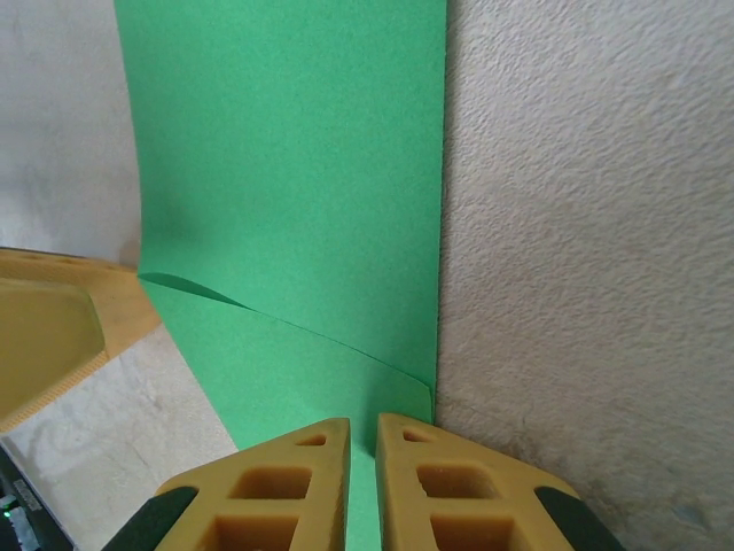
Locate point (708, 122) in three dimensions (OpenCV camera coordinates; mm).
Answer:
(38, -17, 50)

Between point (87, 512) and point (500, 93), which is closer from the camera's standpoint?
point (500, 93)

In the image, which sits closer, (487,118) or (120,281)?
(487,118)

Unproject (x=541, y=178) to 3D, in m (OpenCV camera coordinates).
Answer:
(0.025, -0.013, 0.062)

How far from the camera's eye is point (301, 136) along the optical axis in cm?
8.7

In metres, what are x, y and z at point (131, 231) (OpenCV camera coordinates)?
(-0.074, -0.013, 0.143)

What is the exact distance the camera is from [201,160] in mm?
109

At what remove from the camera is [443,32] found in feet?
0.215

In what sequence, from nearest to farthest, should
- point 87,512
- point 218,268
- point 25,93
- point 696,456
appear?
point 696,456 < point 218,268 < point 25,93 < point 87,512

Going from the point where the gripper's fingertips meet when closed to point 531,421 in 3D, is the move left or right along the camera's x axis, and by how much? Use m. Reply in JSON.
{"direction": "right", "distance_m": 0.026}

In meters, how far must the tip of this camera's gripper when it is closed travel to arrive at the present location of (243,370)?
0.042

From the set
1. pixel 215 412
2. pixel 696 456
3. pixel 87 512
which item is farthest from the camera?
pixel 87 512

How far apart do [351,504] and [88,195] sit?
0.134 meters

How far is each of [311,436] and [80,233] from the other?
0.139m

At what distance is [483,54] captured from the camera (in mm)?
63

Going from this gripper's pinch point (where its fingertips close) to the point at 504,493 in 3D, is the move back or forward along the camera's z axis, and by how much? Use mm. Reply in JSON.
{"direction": "back", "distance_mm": 31}

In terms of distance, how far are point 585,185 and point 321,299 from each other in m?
0.055

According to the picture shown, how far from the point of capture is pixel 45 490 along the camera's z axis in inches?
13.13

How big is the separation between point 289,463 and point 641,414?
2.05 inches

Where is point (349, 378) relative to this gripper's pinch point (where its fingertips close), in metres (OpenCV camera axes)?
(-0.004, -0.012, 0.001)

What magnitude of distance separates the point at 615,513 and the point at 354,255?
0.193 feet

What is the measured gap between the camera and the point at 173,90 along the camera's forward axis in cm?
11.0

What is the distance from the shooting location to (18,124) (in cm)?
18.2

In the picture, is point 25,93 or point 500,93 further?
point 25,93

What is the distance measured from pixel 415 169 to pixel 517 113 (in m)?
0.018

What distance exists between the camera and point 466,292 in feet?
0.243

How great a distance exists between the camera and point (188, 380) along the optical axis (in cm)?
14.3
